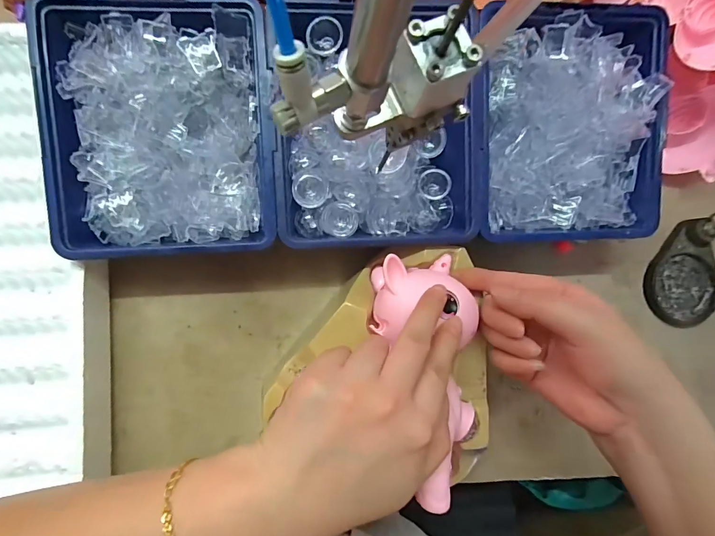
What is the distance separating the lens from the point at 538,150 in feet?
0.95

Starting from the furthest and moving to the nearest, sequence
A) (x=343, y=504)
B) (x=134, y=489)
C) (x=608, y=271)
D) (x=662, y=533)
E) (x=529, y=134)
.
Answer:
(x=608, y=271)
(x=529, y=134)
(x=662, y=533)
(x=134, y=489)
(x=343, y=504)

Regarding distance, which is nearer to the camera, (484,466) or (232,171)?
(232,171)

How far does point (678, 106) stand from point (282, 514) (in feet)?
1.46

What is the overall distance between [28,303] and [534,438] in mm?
420

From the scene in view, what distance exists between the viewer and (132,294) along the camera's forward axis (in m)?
0.28

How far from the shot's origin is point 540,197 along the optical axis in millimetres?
296

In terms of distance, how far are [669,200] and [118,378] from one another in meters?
0.51

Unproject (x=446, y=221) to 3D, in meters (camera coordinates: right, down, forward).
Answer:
(0.067, -0.035, 0.291)

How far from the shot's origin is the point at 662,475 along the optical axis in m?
0.22

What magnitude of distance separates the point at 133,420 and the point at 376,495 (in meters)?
0.21

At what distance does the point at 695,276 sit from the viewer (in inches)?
14.06

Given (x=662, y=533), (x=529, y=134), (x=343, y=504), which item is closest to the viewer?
(x=343, y=504)

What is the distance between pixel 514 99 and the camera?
0.937 ft

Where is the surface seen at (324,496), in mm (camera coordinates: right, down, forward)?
(-16, 107, 168)

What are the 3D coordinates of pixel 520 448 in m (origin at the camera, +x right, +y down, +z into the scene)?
(0.139, 0.156, 0.320)

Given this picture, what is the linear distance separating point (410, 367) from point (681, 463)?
165 millimetres

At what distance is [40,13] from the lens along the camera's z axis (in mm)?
227

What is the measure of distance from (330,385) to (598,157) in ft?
0.85

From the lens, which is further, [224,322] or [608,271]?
[608,271]

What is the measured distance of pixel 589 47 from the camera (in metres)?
0.28

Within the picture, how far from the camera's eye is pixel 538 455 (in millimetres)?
318

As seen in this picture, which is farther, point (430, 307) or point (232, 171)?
point (232, 171)
